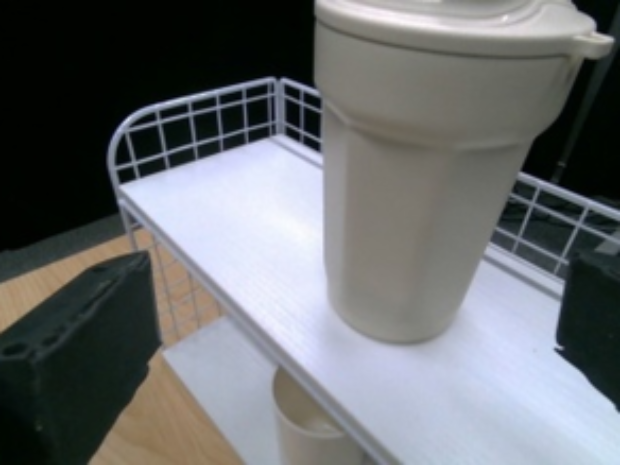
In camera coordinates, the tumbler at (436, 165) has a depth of 13.7 centimetres.
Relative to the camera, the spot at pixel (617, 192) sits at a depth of 189.1 centimetres.
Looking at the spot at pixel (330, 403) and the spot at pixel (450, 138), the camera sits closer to the spot at pixel (450, 138).
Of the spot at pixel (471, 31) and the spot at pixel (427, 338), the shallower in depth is the spot at pixel (471, 31).
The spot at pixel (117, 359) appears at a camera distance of 7.3 centimetres.
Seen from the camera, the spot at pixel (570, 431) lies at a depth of 16.7 centimetres.
